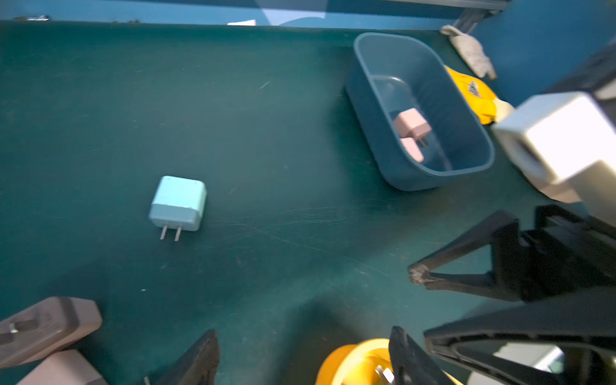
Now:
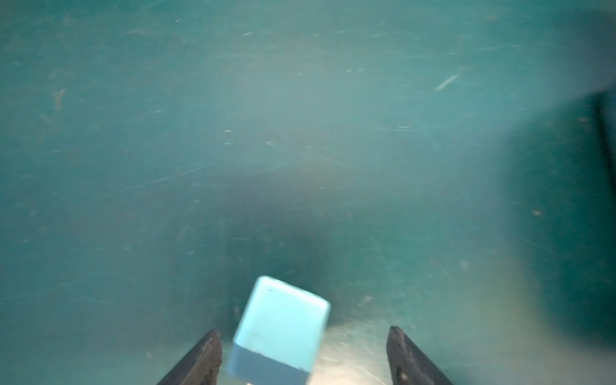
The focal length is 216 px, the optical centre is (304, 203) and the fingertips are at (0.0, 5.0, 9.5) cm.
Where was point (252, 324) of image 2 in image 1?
[159, 192]
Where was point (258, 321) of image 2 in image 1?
[164, 192]
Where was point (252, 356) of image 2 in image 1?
[162, 206]
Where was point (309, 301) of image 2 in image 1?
[190, 178]
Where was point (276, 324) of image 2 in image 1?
[173, 190]
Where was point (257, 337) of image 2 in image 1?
[164, 198]
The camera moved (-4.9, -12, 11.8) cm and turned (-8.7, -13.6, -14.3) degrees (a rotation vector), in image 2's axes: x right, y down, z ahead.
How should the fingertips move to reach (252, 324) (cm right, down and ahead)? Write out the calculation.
Match in image 1: (159, 192)
Lens distortion: small
With the camera's turn undone = (159, 192) rotated by (8.7, 13.6, 14.3) degrees = (231, 135)
Shift in y = 135 - 324 = -189 px
Pixels from centre = 135 - 203 = -68 px
Depth = (focal length * move down - pixels from centre * move ahead) / shift = (216 * (-12) - (-68) * 11.8) / (-189) = (-2592 - (-802.4)) / (-189) = -1789.6 / (-189) = 9.5 cm
Right of the camera ~ -2.3 cm
Down from the camera ~ 5.0 cm
From the fingertips = (right, down, depth) - fingertips = (-2.3, 5.0, 9.5) - (0.0, 5.0, 9.5) = (-2.3, 0.0, 0.0) cm
Between the fingers? maybe
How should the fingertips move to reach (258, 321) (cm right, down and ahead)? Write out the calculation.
Match in image 1: (164, 192)
Lens distortion: small
With the camera's turn undone = (164, 192) rotated by (8.7, 13.6, 14.3) degrees = (235, 136)
Shift in y = 136 - 321 = -185 px
Pixels from centre = 136 - 203 = -67 px
Depth = (focal length * move down - pixels from centre * move ahead) / shift = (216 * (-12) - (-67) * 11.8) / (-185) = (-2592 - (-790.6)) / (-185) = -1801.4 / (-185) = 9.7 cm
Right of the camera ~ -2.1 cm
Down from the camera ~ 5.0 cm
From the fingertips = (right, down, depth) - fingertips = (-2.1, 5.0, 9.7) - (0.0, 5.0, 9.5) = (-2.1, 0.0, 0.2) cm
Between the fingers? maybe
